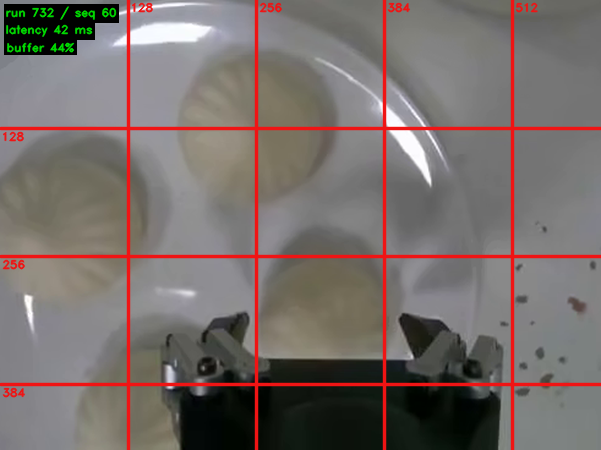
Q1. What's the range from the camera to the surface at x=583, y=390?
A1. ~277 mm

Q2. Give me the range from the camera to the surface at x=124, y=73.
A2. ~227 mm

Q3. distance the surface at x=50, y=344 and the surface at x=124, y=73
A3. ~166 mm

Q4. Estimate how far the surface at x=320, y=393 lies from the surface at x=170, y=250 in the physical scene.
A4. ~139 mm

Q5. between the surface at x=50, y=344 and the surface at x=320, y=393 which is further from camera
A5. the surface at x=50, y=344

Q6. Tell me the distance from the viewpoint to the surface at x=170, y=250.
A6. ~244 mm

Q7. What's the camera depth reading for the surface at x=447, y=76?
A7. ~258 mm

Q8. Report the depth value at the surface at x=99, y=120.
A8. ~232 mm

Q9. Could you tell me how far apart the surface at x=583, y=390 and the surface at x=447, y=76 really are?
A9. ~239 mm

